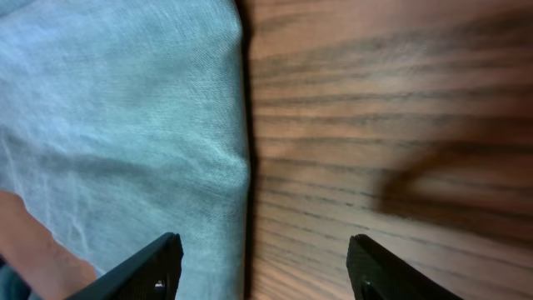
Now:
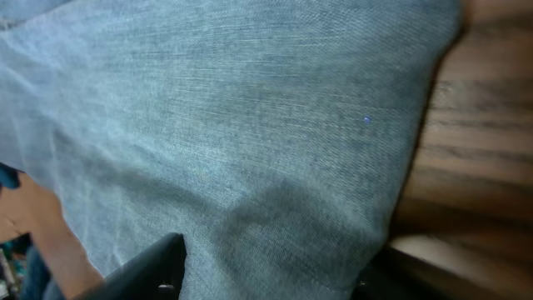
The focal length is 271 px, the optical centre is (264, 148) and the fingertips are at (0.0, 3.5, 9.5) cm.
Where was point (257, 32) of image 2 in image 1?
[145, 37]
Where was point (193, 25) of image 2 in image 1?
[103, 34]
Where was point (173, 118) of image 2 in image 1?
[103, 107]
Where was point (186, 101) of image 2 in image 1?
[110, 92]
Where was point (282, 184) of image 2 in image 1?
[180, 142]
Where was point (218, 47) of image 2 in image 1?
[124, 50]
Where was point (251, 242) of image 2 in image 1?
[174, 184]
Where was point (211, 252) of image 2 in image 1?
[146, 200]
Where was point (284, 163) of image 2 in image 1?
[178, 127]
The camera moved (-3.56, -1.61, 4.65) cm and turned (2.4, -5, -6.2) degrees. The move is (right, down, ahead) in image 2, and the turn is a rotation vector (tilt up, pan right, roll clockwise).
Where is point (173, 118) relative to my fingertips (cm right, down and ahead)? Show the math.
Match in image 1: (103, 107)
Lens distortion: small, but the parallax is too slight for a reliable depth
Estimated depth ≈ 13.6 cm
Right of the camera = (x − centre x) × depth / focal length = (173 − 264) × 13.6 / 271 = -4.6 cm
Down from the camera = (y − centre y) × depth / focal length = (118 − 148) × 13.6 / 271 = -1.5 cm
From the fingertips = (right, down, depth) − fingertips = (-4.6, -1.5, 13.6) − (0.0, 3.5, 9.5) = (-4.6, -5.0, 4.1) cm
Between the fingers? no
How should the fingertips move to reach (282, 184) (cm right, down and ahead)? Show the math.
Match in image 1: (180, 142)
Lens distortion: small
With the camera's turn undone = (180, 142) rotated by (-2.4, 5, 6.2) degrees = (206, 146)
Parallax in x = 206 − 282 = -76 px
Pixels from centre = 206 − 264 = -58 px
Depth = (focal length × move right − pixels from centre × move ahead) / parallax = (271 × (-3.56) − (-58) × 4.65) / (-76) = (-964.76 − (-269.7)) / (-76) = -695.06 / (-76) = 9.1 cm
Right of the camera = (x − centre x) × depth / focal length = (282 − 264) × 9.1 / 271 = 0.6 cm
Down from the camera = (y − centre y) × depth / focal length = (184 − 148) × 9.1 / 271 = 1.2 cm
From the fingertips = (right, down, depth) − fingertips = (0.6, 1.2, 9.1) − (0.0, 3.5, 9.5) = (0.6, -2.3, -0.4) cm
Between the fingers? no
